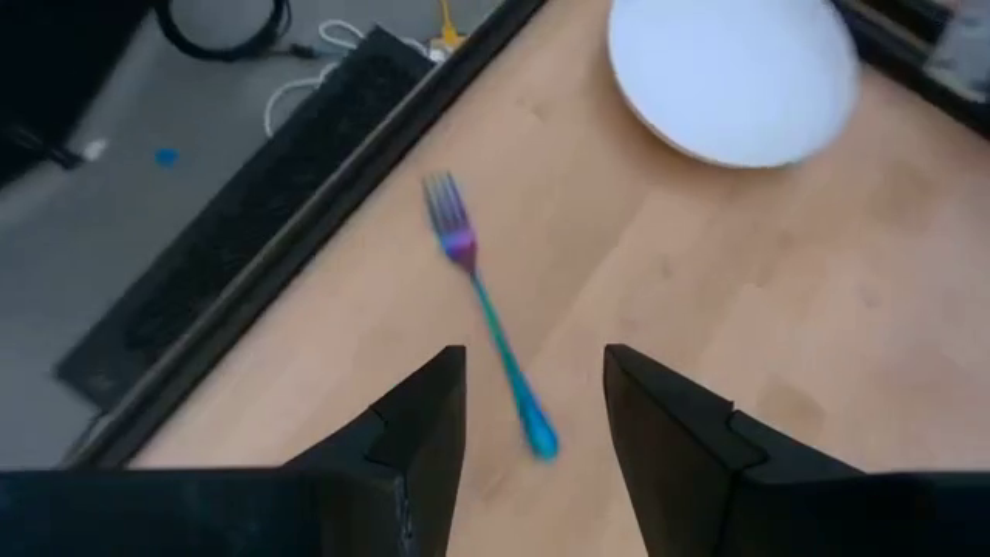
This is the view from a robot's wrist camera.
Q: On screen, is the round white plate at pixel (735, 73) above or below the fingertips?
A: Above.
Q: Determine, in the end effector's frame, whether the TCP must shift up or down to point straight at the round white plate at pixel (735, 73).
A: Up.
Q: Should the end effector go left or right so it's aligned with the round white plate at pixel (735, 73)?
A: Right.
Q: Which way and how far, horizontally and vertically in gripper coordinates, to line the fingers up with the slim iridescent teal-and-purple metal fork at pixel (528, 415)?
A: 0.3 inches to the right, 5.2 inches down.
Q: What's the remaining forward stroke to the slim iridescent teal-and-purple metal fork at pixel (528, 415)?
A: About 6.9 inches.
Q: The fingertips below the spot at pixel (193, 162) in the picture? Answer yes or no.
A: Yes.
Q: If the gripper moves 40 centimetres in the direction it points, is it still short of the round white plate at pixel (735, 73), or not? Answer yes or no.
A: No.
